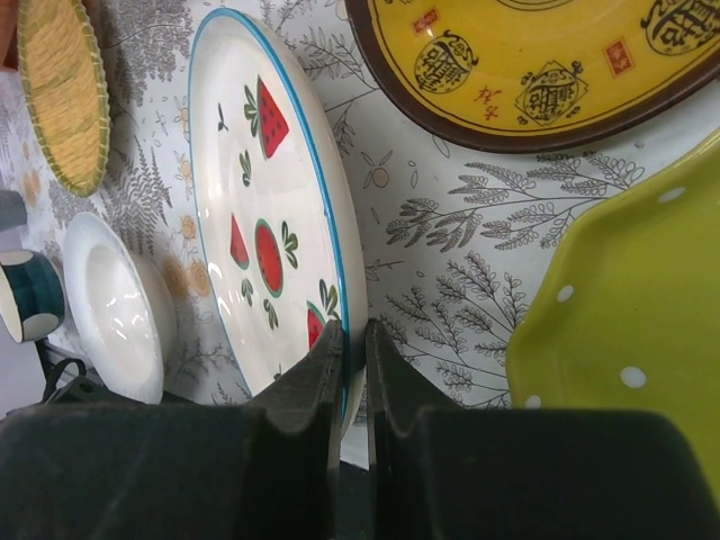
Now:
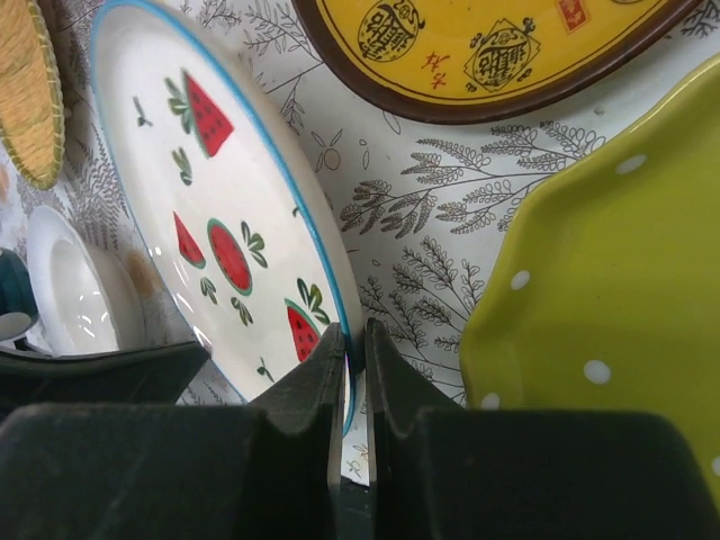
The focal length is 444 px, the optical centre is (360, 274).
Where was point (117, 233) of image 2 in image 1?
[154, 239]
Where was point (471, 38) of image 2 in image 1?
[522, 76]
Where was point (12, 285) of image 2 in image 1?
[42, 287]
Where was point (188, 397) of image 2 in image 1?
[219, 398]
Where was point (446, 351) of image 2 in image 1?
[485, 357]
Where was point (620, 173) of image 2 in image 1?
[661, 202]
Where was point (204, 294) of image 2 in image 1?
[243, 295]
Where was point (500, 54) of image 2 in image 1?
[549, 92]
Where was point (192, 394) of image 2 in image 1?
[224, 395]
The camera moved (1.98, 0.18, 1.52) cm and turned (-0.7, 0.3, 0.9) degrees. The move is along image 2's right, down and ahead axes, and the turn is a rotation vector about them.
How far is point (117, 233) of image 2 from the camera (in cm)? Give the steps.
Match in image 1: (154, 239)
Lens distortion: small
Corrected for the turn = (154, 239) rotated by (0.7, -0.3, -0.9) degrees = (150, 237)
Shift in x = 150 - 117 = 33 px
Pixels from centre = 150 - 360 = -210 px
Depth = (focal length * move right - pixels from centre * move ahead) / shift = (444 * 1.98 - (-210) * 1.52) / 33 = (879.12 - (-319.2)) / 33 = 1198.32 / 33 = 36.3 cm
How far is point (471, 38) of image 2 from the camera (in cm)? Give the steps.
Match in image 1: (522, 76)
Lens distortion: small
Corrected for the turn = (522, 76) rotated by (0.7, -0.3, -0.9) degrees = (517, 67)
Shift in x = 517 - 471 = 46 px
Pixels from centre = 517 - 360 = 157 px
Depth = (focal length * move right - pixels from centre * move ahead) / shift = (444 * 1.98 - 157 * 1.52) / 46 = (879.12 - 238.64) / 46 = 640.48 / 46 = 13.9 cm
